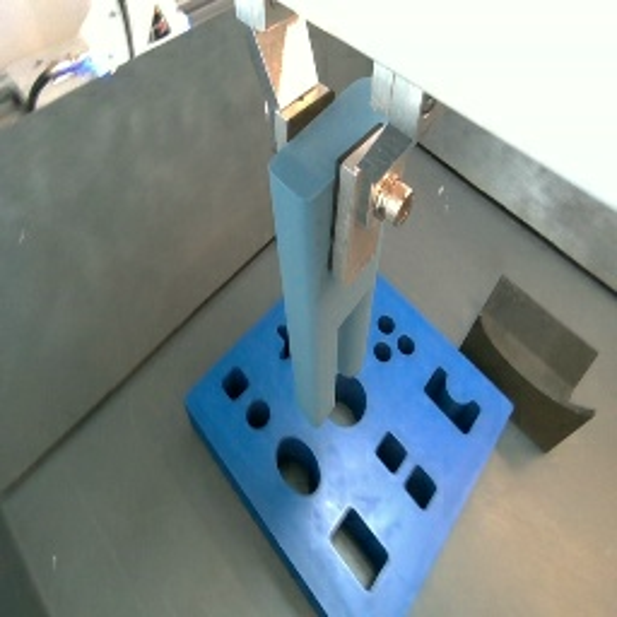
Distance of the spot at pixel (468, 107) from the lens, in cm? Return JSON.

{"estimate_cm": 7.5}

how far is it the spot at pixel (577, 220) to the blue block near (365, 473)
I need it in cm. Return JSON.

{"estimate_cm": 41.7}

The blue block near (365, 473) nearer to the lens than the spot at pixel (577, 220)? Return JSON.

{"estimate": true}

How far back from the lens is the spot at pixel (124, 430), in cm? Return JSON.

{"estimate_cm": 38.6}

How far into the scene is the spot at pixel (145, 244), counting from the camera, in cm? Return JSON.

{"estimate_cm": 40.8}

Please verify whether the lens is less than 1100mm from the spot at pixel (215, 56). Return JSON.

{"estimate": true}

